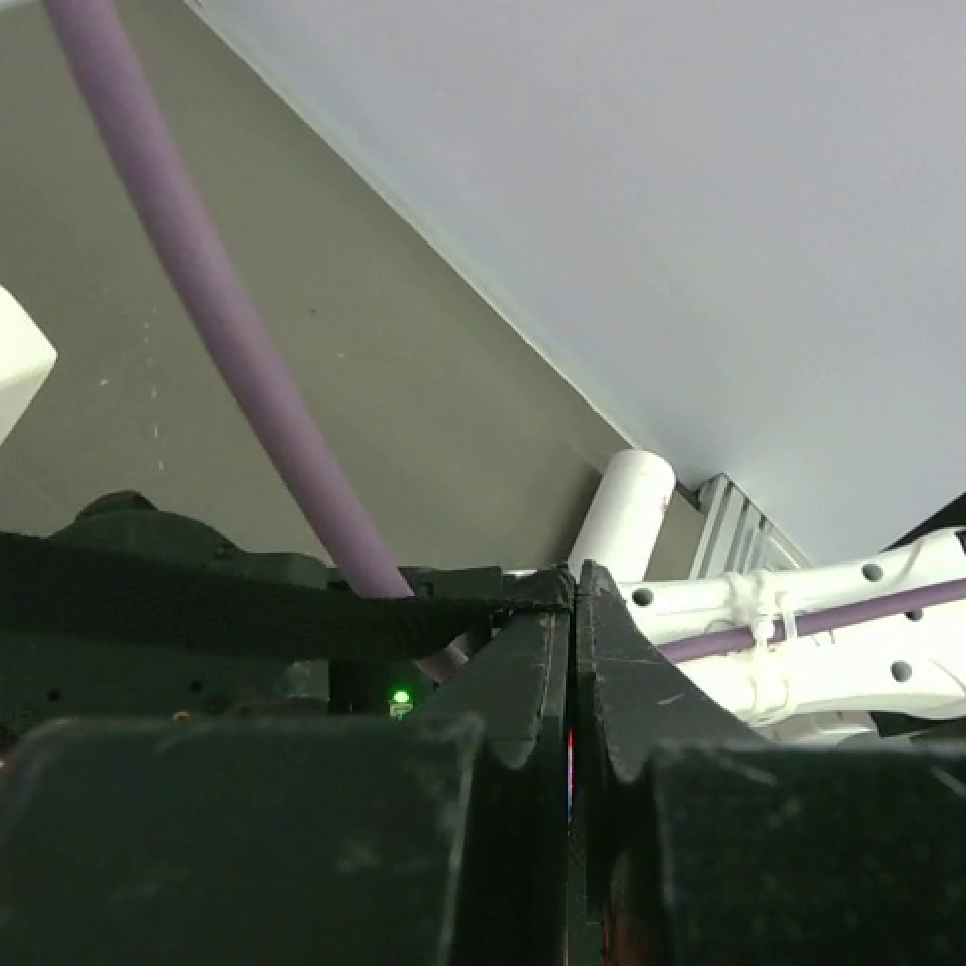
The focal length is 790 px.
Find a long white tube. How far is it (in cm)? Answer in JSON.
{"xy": [626, 514], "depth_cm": 67.3}
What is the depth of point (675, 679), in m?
0.091
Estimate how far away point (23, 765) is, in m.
0.034
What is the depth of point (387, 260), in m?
0.683
